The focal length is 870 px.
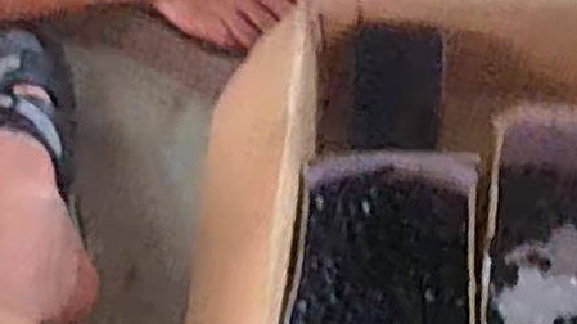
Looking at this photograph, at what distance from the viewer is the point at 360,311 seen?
61.5 centimetres

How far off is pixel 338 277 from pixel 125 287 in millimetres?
200

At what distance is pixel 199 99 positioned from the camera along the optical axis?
2.518ft

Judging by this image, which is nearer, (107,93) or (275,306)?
(275,306)

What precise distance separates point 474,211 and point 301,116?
5.57 inches

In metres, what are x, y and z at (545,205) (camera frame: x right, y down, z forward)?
(0.207, 0.034, 0.684)

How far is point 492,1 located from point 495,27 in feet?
0.06

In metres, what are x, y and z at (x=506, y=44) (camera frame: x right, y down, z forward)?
(0.161, -0.087, 0.635)

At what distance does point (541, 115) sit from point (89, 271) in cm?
36.4

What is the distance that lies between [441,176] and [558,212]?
122 mm

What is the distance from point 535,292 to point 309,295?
0.609 ft

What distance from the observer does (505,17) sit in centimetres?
62.5

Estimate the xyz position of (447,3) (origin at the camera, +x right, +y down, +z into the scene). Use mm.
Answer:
(116, -115, 630)

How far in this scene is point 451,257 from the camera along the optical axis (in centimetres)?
61.9

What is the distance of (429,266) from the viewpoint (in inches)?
24.45

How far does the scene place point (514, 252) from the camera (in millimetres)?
680

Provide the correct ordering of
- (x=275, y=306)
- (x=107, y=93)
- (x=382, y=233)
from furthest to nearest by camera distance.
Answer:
(x=107, y=93), (x=382, y=233), (x=275, y=306)

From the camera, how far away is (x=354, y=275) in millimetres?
622

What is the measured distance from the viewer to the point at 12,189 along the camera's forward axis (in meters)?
0.65

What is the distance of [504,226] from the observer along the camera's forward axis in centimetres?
68.3

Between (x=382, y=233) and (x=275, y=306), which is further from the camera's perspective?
(x=382, y=233)

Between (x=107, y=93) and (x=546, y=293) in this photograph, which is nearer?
(x=546, y=293)

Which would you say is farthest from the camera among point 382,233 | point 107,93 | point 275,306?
point 107,93
